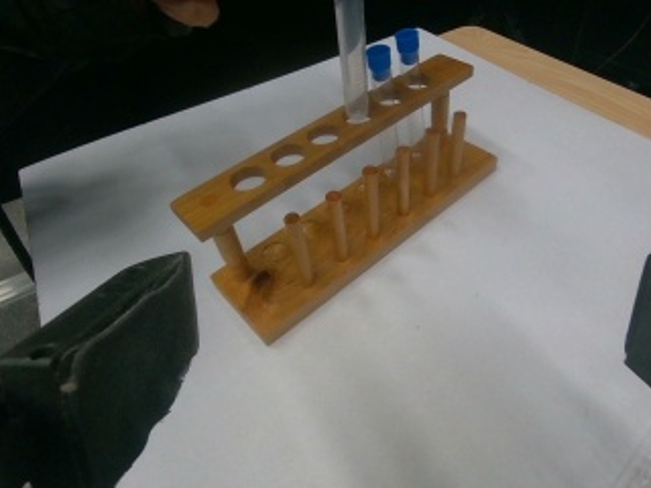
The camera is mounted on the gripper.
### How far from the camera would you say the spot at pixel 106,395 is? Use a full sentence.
From where the picture was taken, the spot at pixel 106,395 is about 0.064 metres away.

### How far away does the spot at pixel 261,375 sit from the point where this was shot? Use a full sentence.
Looking through the camera, the spot at pixel 261,375 is about 0.272 metres away.

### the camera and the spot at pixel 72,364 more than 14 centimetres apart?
nope

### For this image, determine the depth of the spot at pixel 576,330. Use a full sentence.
From where the picture was taken, the spot at pixel 576,330 is about 0.258 metres away.

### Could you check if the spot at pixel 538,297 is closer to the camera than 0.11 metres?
nope

